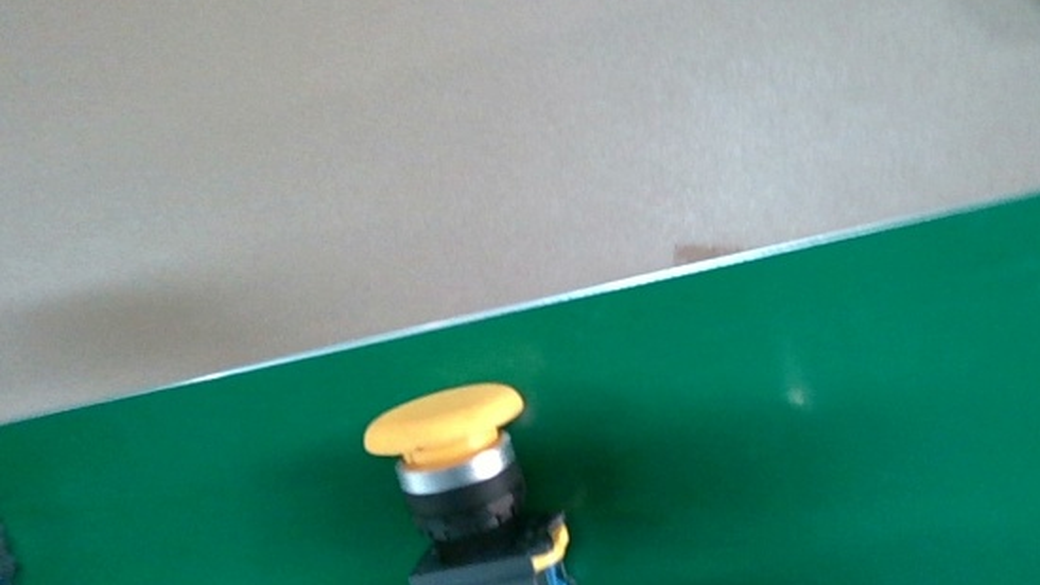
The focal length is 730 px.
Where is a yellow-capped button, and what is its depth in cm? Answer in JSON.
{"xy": [435, 430], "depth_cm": 17.1}
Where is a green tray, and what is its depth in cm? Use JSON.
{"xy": [914, 440], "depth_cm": 18.5}
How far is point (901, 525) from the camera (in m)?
0.19
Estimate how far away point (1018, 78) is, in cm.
23.9
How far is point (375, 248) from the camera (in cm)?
27.1
